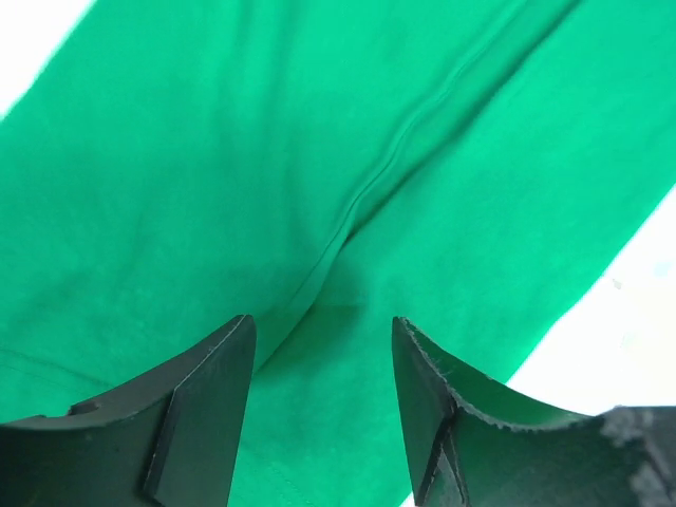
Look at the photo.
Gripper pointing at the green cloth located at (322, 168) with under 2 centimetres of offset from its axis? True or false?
false
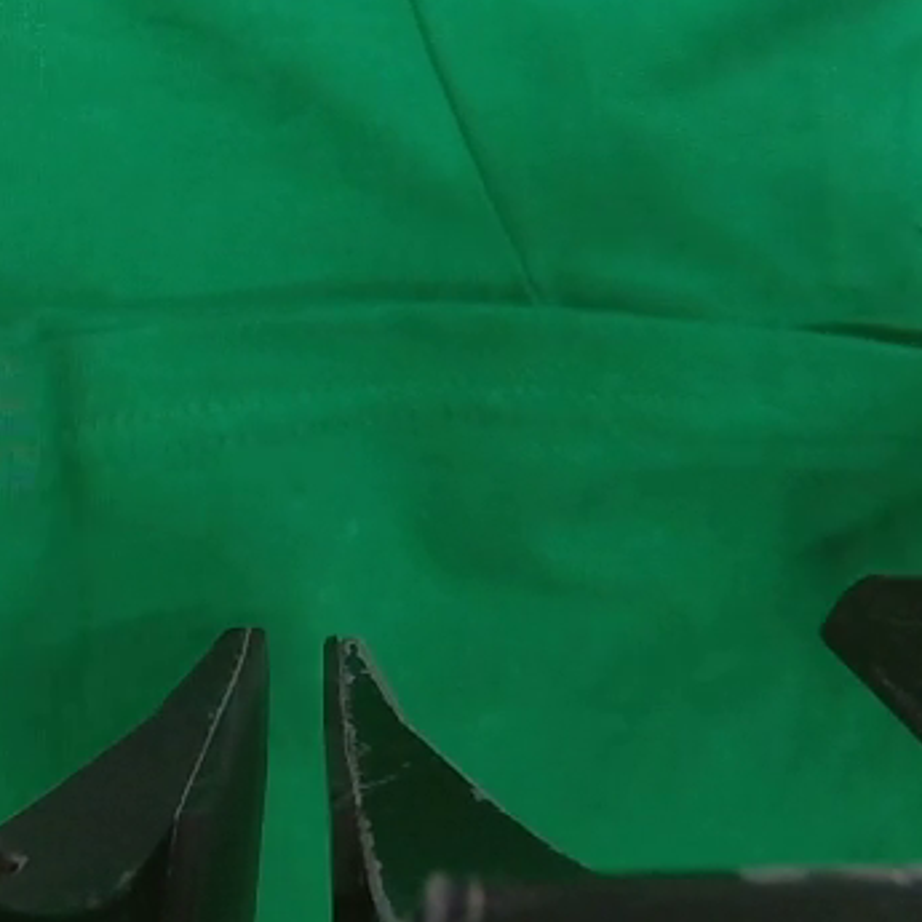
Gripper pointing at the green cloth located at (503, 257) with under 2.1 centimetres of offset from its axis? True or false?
false
